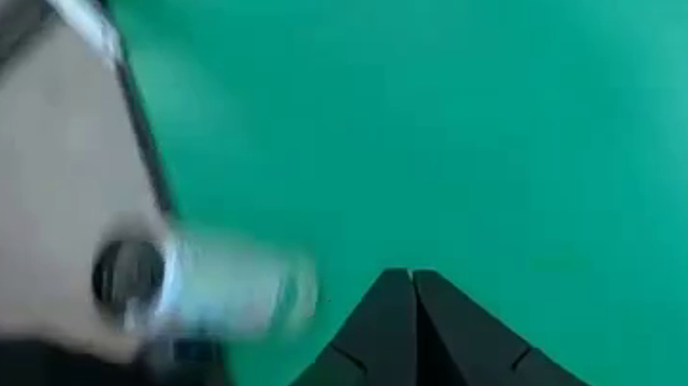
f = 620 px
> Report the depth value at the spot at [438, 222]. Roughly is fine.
Around 0.42 m
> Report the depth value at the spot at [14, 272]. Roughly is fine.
Around 2.03 m
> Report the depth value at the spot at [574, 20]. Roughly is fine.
Around 0.40 m
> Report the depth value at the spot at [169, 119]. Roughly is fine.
Around 0.58 m
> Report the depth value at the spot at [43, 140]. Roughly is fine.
Around 2.09 m
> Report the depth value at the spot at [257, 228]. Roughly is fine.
Around 0.50 m
